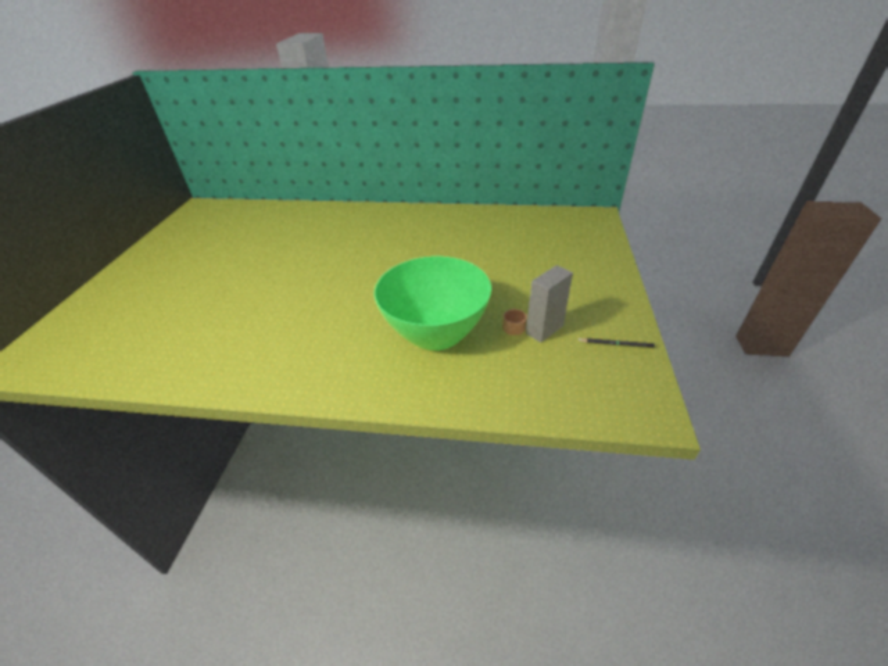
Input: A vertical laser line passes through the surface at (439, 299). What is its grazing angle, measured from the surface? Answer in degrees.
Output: 33
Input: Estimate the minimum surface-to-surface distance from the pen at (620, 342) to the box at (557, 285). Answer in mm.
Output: 43
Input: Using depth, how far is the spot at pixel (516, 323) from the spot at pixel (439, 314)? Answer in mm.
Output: 155
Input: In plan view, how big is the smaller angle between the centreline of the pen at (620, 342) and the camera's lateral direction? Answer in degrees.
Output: 9
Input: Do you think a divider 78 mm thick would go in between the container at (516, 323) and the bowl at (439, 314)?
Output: no
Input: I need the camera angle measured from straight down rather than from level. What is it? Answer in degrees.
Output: 48
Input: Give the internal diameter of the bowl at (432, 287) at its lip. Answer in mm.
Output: 195
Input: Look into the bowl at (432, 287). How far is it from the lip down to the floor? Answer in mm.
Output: 95
